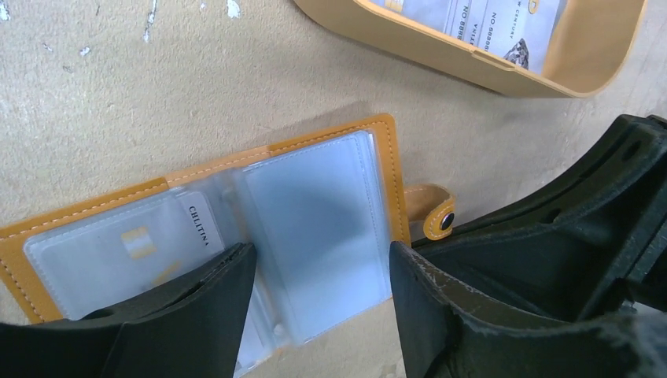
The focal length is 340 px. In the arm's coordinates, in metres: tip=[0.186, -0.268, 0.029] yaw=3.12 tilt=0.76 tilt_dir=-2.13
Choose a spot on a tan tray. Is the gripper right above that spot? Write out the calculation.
Tan tray: at (598, 24)
Spot straight below the gripper: (316, 245)
Error right in the picture ≈ 0.165 m
Error up in the picture ≈ 0.110 m
Picture right, in the arm's axes = (cos(yaw), sin(yaw)) = (cos(3.12), sin(3.12)) = (-1.000, 0.022)
Picture up, in the arm's axes = (-sin(yaw), cos(yaw)) = (-0.022, -1.000)
Move = error right × picture right + error up × picture up = 0.165 × (-1.000, 0.022) + 0.110 × (-0.022, -1.000) = (-0.167, -0.106) m
New position = tip + move = (0.186, -0.268) + (-0.167, -0.106) = (0.019, -0.374) m
Distance to move = √((-0.167)² + (-0.106)²) = 0.198 m
Lined up (within 0.02 m)? 0.198 ≥ 0.02, so no
